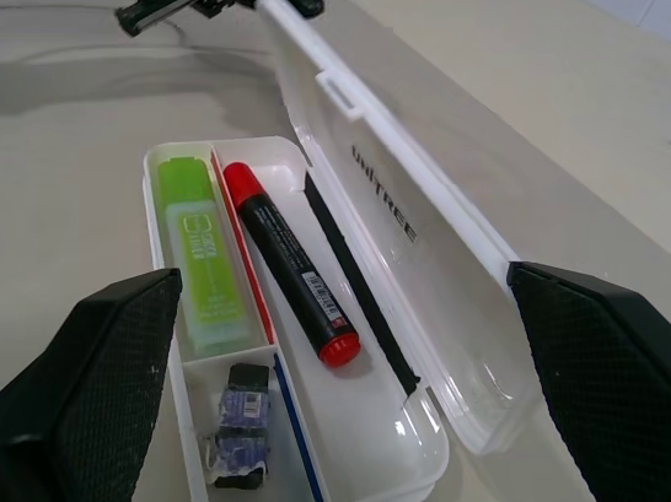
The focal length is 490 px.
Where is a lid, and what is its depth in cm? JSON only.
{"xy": [184, 181], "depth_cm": 24.5}
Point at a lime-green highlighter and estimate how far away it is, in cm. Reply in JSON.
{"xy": [214, 309], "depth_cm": 19.6}
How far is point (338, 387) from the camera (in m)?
0.200
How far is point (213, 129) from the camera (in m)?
0.320
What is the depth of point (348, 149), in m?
0.221
